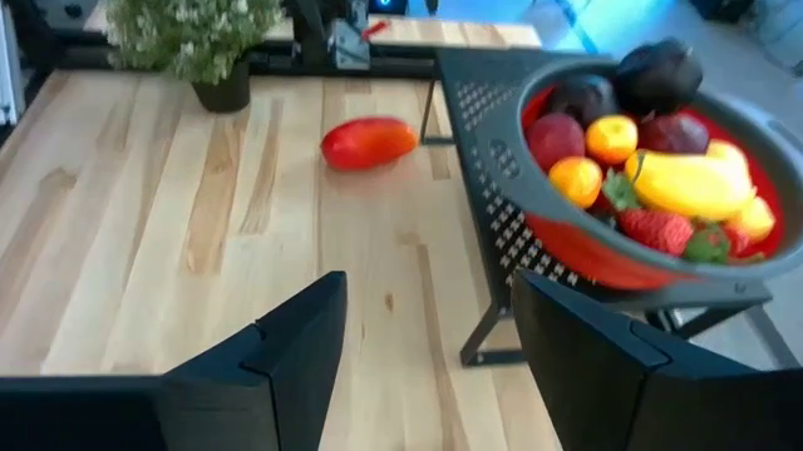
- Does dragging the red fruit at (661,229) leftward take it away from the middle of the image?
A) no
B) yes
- A
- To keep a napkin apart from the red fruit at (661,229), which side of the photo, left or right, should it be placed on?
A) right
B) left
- B
